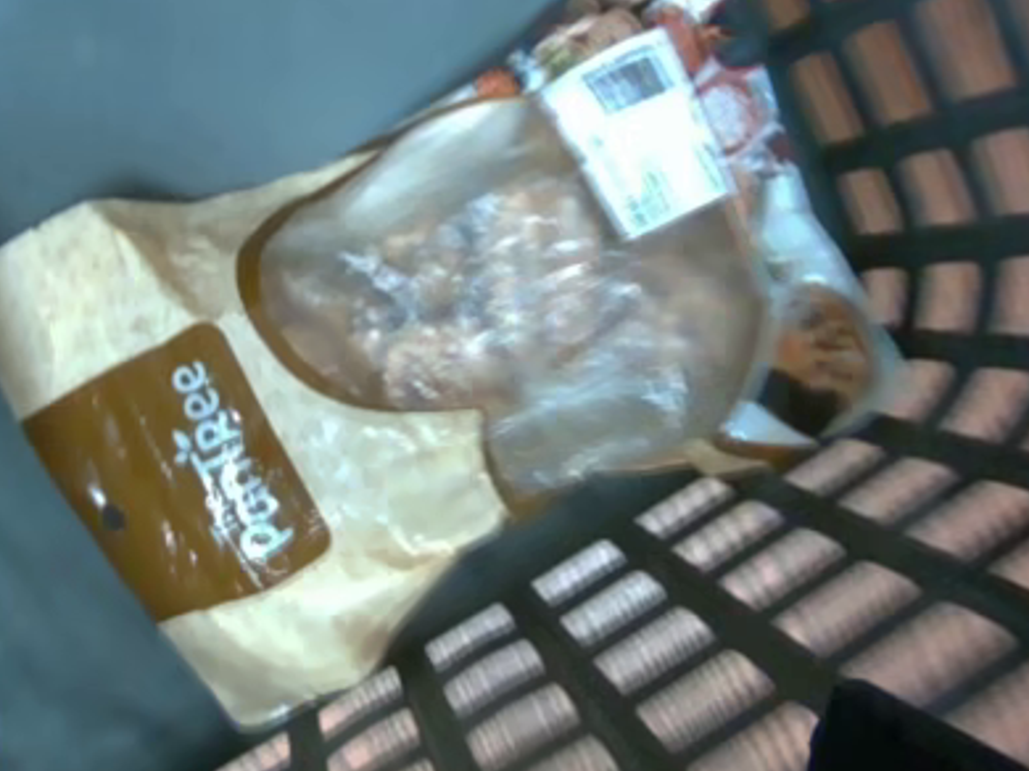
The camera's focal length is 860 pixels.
Relative to the basket seen at (x=977, y=563), is the white printed label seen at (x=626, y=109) on the left or the right in the image? Left.
Answer up or down. In the frame, which way is the white printed label from the basket seen at (x=977, y=563)? Up.
Looking at this image, is the white printed label narrow enough for a gripper whose fingers open to 2 centimetres? No.
